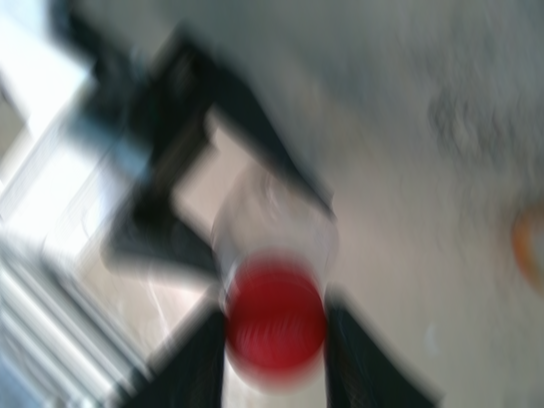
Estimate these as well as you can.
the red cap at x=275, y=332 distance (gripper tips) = 0.7 cm
